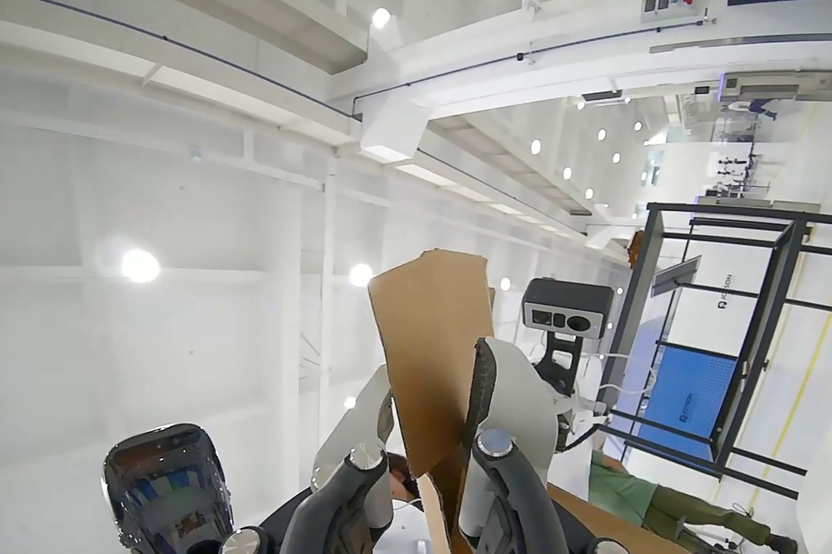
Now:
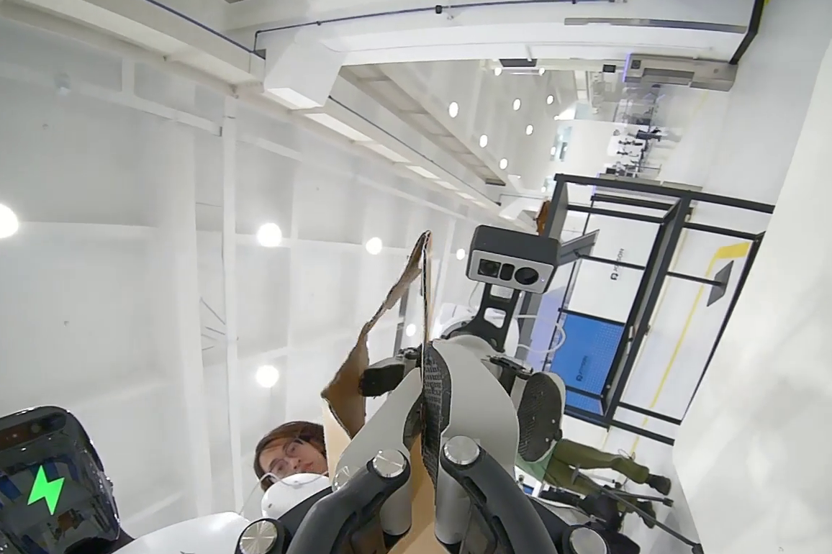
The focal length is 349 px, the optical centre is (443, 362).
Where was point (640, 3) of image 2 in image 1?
[731, 22]
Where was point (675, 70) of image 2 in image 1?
[776, 85]
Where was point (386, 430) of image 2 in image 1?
moved
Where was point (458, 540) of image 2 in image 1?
on the gripper
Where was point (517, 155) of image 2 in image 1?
[604, 183]
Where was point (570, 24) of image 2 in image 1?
[655, 52]
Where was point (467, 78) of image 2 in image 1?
[549, 116]
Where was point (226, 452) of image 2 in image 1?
hidden
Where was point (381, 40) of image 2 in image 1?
[465, 92]
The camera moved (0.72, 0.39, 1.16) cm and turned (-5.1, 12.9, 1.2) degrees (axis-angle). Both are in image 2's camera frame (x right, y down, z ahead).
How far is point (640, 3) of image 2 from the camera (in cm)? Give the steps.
Match in image 1: (731, 22)
Lens distortion: too large to triangulate
Depth by eye ≈ 258.2 cm
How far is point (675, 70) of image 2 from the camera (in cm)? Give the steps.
Match in image 1: (776, 85)
Lens distortion: too large to triangulate
Depth by eye ≈ 304.1 cm
